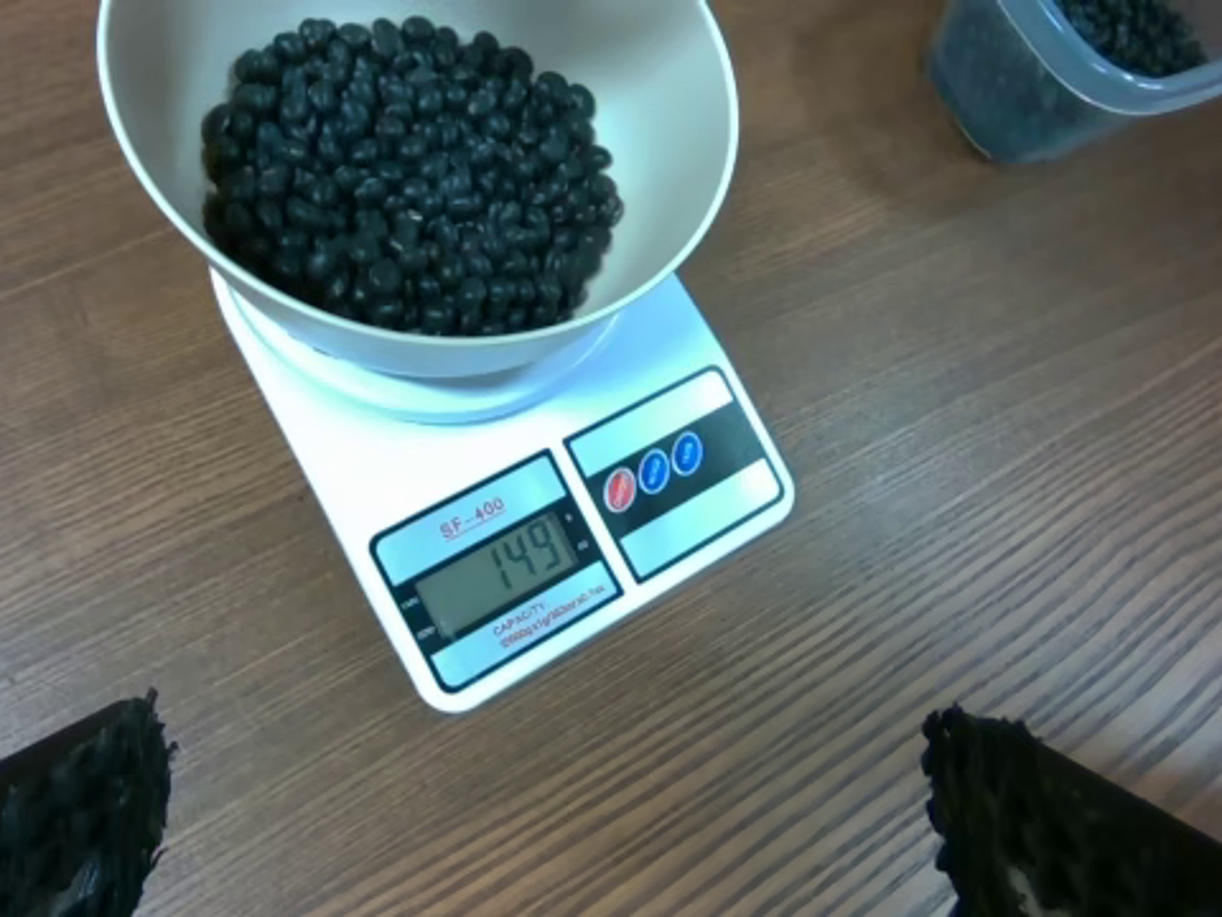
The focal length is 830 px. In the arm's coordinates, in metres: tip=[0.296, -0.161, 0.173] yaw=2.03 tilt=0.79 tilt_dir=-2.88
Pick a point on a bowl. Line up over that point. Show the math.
Bowl: at (693, 184)
Where the gripper would land: (457, 733)
Gap right in the picture ≈ 0.056 m
Gap up in the picture ≈ 0.153 m
Picture right, in the arm's axes = (cos(yaw), sin(yaw)) = (cos(2.03), sin(2.03)) = (-0.443, 0.896)
Picture up, in the arm's axes = (-sin(yaw), cos(yaw)) = (-0.896, -0.443)
Move = gap right * picture right + gap up * picture up = 0.056 * (-0.443, 0.896) + 0.153 * (-0.896, -0.443) = (-0.162, -0.018) m
Goal = tip + move = (0.296, -0.161) + (-0.162, -0.018) = (0.134, -0.179) m
Distance to move = sqrt((-0.162)^2 + (-0.018)^2) = 0.163 m
Lined up to begin with (within 0.02 m)? 0.163 >= 0.02, so no
